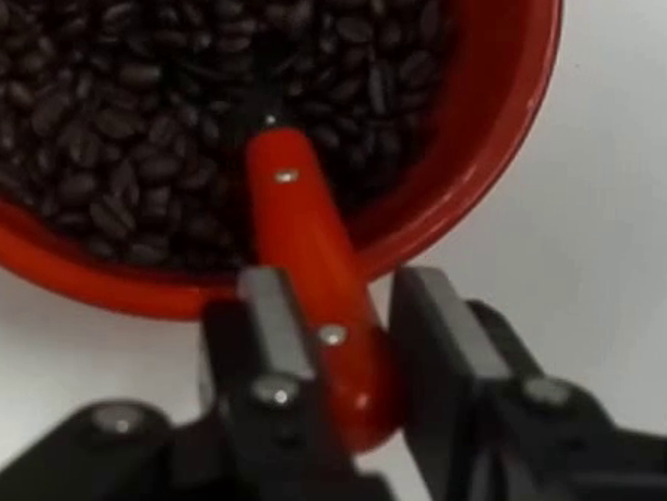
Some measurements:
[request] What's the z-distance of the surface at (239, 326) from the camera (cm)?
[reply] 15.4 centimetres
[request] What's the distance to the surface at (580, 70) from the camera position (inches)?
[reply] 12.1 inches
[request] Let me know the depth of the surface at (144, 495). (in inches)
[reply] 4.5 inches
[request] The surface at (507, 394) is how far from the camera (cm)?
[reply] 13.6 centimetres
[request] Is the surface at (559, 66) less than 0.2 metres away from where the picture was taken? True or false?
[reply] false
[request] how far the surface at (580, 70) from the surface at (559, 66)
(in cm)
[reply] 0.6 centimetres
